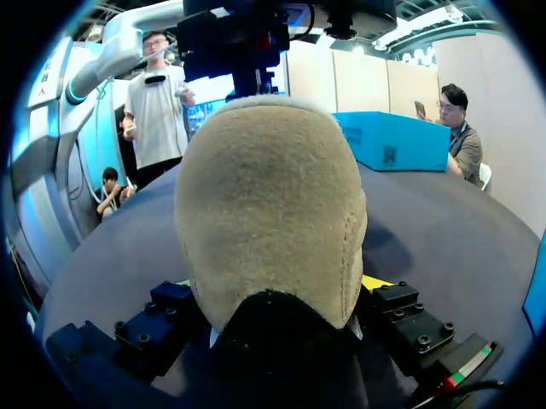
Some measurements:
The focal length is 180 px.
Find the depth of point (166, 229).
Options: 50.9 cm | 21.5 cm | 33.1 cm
21.5 cm

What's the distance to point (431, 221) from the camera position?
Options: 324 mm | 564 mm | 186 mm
186 mm

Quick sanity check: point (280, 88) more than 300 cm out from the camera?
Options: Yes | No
No

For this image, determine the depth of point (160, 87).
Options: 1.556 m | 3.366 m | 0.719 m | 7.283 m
0.719 m

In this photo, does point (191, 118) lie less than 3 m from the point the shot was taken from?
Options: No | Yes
Yes

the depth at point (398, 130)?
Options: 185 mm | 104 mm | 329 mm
329 mm

